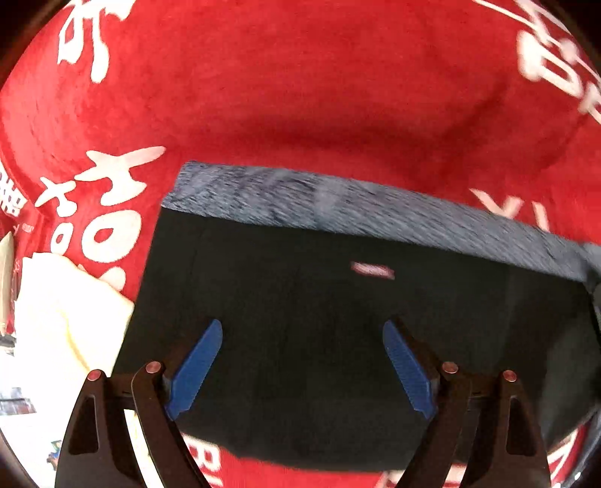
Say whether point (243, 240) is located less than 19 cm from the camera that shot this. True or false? true
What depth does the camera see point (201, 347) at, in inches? about 3.4 in
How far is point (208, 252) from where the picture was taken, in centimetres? about 14.5 cm
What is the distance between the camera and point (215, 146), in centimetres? about 18.3 cm
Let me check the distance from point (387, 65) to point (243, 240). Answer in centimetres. about 15.1 cm
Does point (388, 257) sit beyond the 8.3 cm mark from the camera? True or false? true
